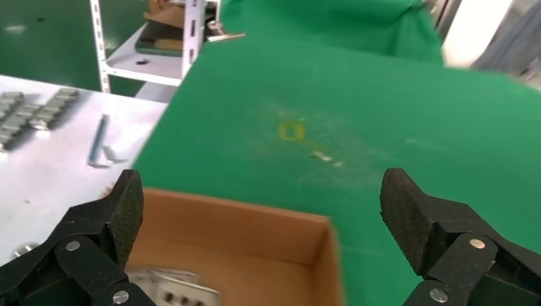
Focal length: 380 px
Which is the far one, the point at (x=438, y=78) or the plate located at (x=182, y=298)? the point at (x=438, y=78)
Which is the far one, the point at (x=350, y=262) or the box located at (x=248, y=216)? the point at (x=350, y=262)
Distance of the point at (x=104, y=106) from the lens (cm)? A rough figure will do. 66 cm
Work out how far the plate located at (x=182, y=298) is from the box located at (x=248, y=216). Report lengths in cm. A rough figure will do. 8 cm
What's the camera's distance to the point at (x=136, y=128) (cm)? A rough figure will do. 62 cm
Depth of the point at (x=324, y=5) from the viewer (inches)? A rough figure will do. 47 in
